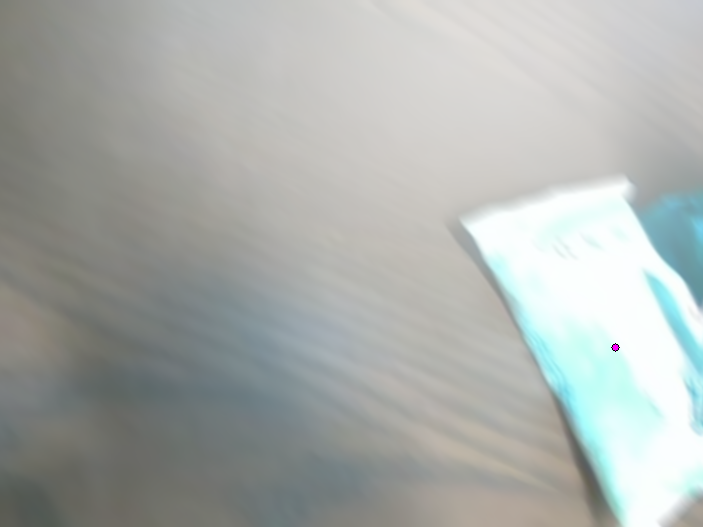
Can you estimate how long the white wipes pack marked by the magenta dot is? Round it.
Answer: Maybe 5 inches.
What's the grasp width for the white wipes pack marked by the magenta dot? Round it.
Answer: 2 inches wide.
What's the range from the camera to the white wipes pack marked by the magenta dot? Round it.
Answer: It's 9 inches away.
